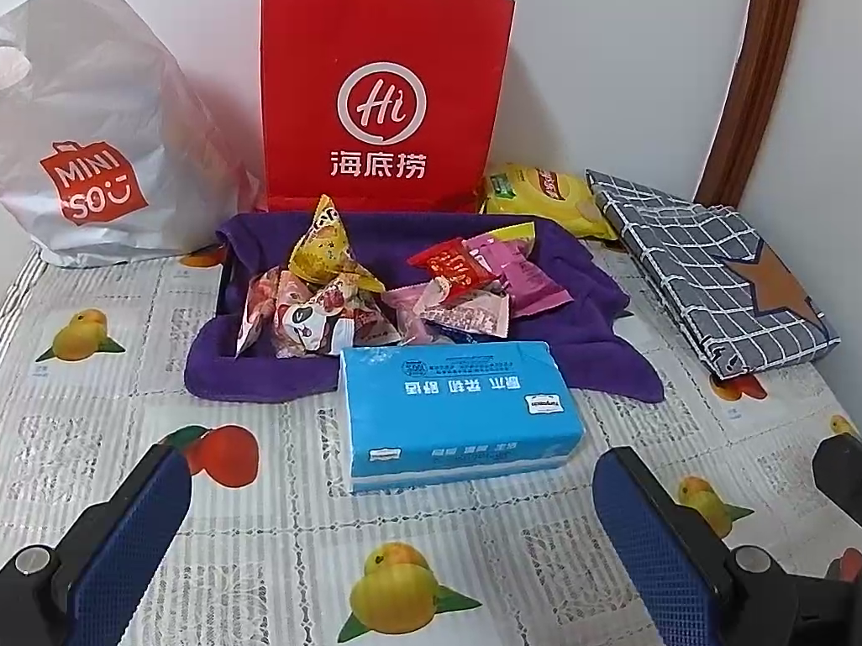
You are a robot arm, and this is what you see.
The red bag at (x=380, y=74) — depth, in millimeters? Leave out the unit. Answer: 442
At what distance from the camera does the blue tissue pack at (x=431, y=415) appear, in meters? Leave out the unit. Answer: 0.31
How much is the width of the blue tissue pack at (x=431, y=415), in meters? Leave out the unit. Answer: 0.09
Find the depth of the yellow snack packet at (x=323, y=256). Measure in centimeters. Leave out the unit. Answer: 37
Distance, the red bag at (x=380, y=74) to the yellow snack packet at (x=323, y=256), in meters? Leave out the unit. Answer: 0.20
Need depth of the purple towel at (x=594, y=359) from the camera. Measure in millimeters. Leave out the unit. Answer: 405
